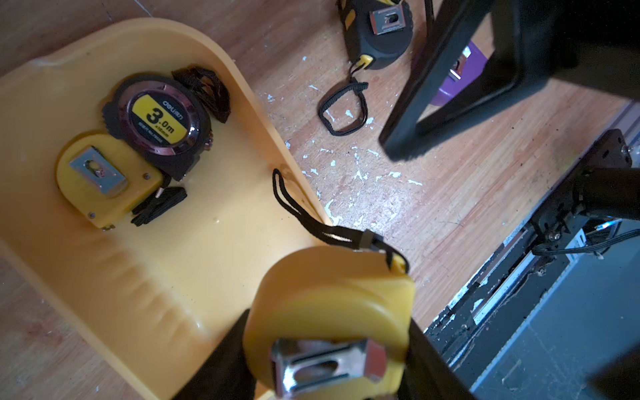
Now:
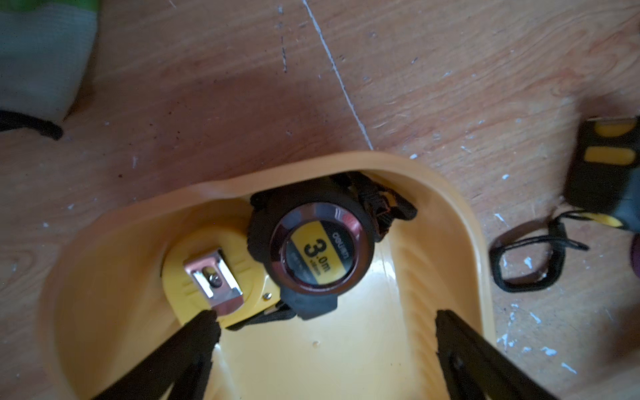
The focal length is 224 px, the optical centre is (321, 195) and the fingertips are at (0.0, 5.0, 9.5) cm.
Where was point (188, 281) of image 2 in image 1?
[79, 179]
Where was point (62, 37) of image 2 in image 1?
out of view
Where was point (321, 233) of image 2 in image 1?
[154, 103]
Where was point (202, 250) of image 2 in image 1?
[80, 150]
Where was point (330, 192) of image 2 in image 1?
[147, 74]
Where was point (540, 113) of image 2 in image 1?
[309, 10]
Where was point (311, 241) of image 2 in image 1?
[149, 111]
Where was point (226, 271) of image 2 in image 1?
[105, 162]
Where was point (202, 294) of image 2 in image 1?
[94, 186]
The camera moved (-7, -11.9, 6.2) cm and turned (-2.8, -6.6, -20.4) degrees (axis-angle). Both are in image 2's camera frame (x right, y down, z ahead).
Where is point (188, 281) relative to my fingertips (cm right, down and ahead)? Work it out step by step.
In image 1: (79, 179)
Lens distortion: small
With the camera's turn undone = (79, 179) rotated by (2.8, 6.6, 20.4) degrees = (146, 99)
Parallax in y = 99 - 281 = -182 px
Pixels from centre = 99 - 195 = -96 px
Depth = (focal length * move down - pixels from centre * move ahead) / parallax = (224 * (-11.9) - (-96) * 6.2) / (-182) = (-2665.6 - (-595.2)) / (-182) = -2070.4 / (-182) = 11.4 cm
Right of the camera ≈ -6.8 cm
Down from the camera ≈ 4.1 cm
Offset = (right, down, depth) - fingertips = (-6.8, 4.1, 11.4) - (0.0, 5.0, 9.5) = (-6.8, -0.9, 1.9) cm
Between the fingers? no
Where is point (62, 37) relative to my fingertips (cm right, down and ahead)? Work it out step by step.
In image 1: out of view, so can't triangulate
Depth by eye ≈ 10.1 cm
Right of the camera ≈ -11.7 cm
Down from the camera ≈ -6.7 cm
Offset = (right, down, depth) - fingertips = (-11.7, -6.7, 10.1) - (0.0, 5.0, 9.5) = (-11.7, -11.7, 0.6) cm
Between the fingers? no
